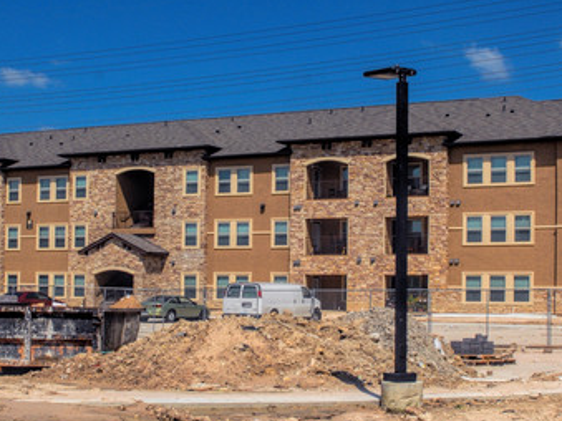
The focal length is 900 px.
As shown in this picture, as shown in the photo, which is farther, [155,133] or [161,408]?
[155,133]

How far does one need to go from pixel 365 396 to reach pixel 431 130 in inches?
1311

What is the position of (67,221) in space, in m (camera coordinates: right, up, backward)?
(-13.92, -0.70, -58.35)

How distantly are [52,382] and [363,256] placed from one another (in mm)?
30154

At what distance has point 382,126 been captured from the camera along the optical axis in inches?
2032

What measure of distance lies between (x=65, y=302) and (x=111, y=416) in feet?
129

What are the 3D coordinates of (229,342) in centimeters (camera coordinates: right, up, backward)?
(-129, -331, -2253)

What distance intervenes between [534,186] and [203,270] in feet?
65.9

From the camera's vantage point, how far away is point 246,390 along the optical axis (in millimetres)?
20241

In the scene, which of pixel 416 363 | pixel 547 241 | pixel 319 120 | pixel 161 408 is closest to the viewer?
pixel 161 408

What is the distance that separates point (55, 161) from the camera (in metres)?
59.1

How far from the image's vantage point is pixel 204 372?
21.5 meters

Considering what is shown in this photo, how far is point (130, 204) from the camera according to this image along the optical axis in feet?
194

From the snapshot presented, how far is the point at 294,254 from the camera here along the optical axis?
51.7 metres

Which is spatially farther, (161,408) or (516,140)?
(516,140)

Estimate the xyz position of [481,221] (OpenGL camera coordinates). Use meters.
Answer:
(10.84, -0.58, -48.60)

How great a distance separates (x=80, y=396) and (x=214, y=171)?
3673 cm

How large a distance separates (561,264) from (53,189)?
32.3 m

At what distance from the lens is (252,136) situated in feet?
185

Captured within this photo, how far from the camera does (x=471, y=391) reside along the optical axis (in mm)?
19711

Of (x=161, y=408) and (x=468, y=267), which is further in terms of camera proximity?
(x=468, y=267)

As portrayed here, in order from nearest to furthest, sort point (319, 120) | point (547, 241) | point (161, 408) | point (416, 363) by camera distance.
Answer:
point (161, 408) → point (416, 363) → point (547, 241) → point (319, 120)

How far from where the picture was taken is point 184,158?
5539cm
